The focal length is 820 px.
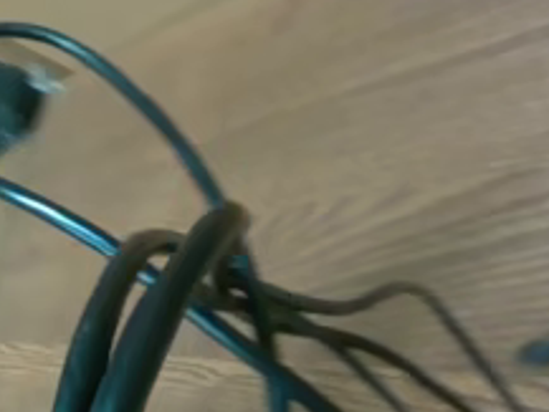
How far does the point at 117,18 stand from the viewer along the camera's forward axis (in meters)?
0.936

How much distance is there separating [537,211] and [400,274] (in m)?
0.090

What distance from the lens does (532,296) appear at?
0.474 meters

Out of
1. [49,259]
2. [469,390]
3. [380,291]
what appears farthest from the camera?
[49,259]

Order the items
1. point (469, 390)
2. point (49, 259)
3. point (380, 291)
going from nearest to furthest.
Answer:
point (469, 390) < point (380, 291) < point (49, 259)

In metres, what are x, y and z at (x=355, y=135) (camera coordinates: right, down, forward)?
(0.054, -0.050, 0.624)

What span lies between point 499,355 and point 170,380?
0.292 meters

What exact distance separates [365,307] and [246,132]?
0.761ft

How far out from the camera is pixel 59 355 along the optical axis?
833 mm

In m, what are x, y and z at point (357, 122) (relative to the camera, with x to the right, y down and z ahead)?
(0.056, -0.059, 0.628)

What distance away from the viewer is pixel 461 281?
0.511 metres

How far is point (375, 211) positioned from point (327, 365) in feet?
0.355

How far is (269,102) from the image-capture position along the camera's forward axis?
0.721 meters

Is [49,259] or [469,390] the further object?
[49,259]

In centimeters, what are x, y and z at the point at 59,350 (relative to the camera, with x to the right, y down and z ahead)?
(-22.4, 15.1, 83.5)

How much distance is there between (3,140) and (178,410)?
19.00 inches

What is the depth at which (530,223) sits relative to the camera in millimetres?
493

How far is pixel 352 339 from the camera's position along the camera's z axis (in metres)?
0.534

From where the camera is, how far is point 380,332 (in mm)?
539

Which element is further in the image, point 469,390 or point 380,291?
point 380,291

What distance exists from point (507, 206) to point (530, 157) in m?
0.030

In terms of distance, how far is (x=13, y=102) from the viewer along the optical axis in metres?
0.204
